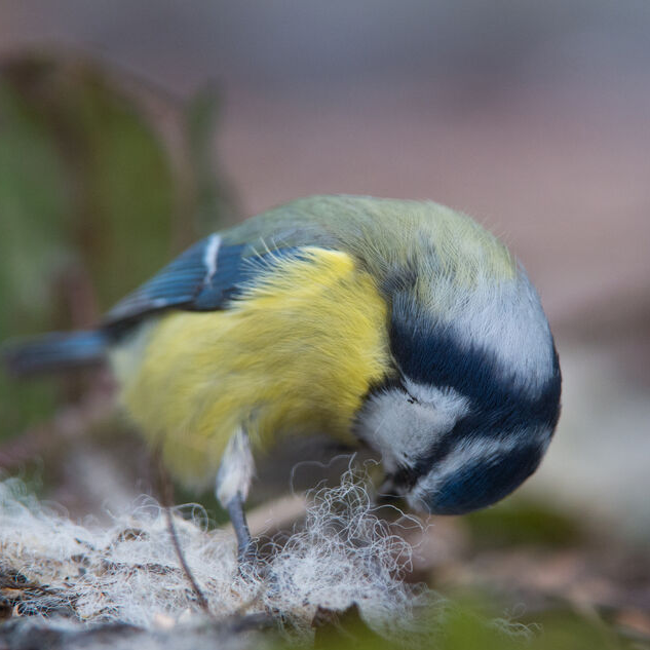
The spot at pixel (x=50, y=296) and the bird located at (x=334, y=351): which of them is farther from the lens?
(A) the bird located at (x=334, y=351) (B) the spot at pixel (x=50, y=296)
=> B
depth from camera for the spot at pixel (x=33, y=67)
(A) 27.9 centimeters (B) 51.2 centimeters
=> A
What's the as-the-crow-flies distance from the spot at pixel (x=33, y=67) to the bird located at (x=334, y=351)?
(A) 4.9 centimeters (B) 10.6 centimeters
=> B
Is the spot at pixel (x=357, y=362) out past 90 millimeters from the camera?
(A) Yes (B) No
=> A
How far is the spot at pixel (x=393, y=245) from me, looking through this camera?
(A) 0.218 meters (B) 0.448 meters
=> A
